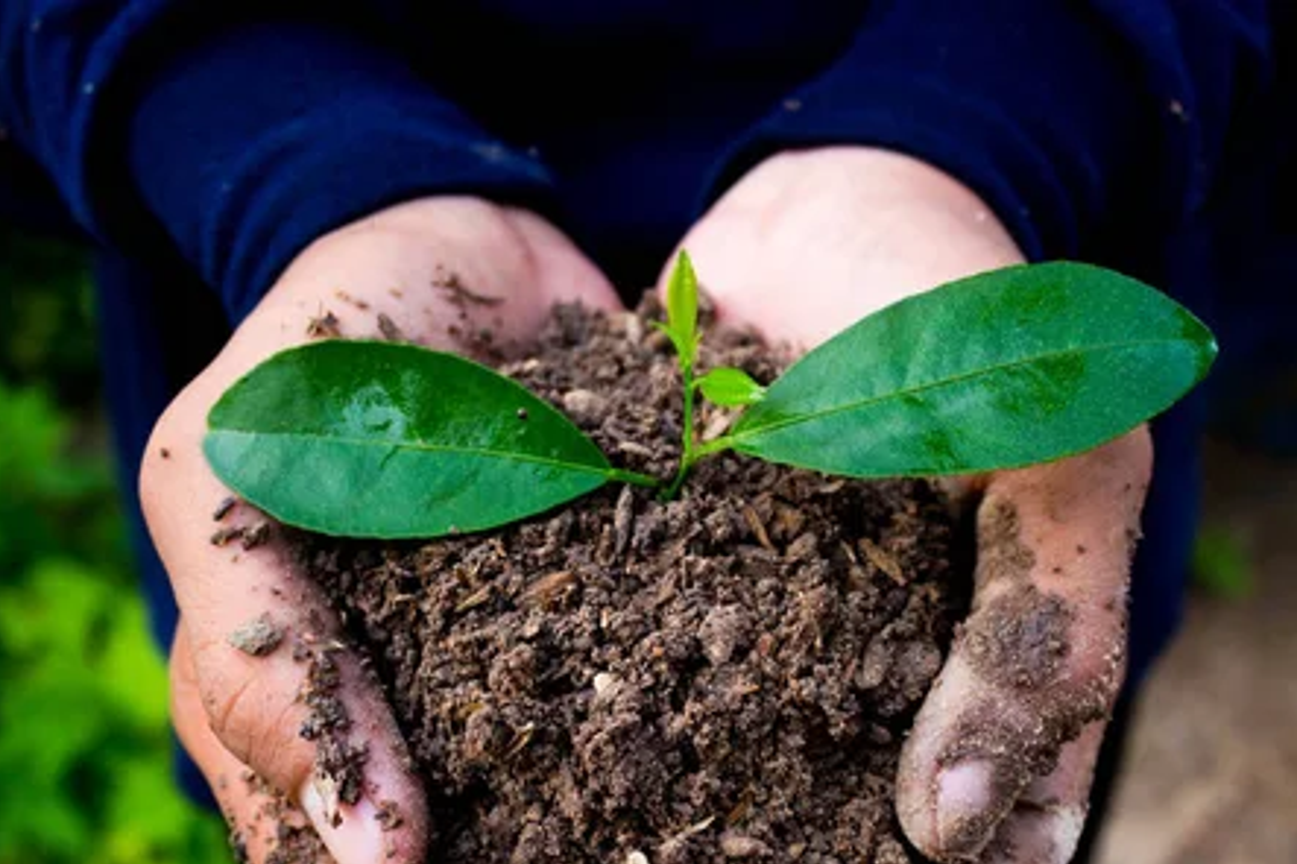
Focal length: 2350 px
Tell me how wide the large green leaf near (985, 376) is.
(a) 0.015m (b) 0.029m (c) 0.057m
b
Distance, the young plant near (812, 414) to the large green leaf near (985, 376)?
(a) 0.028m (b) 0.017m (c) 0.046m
a
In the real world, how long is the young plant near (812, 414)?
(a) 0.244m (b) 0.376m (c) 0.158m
c
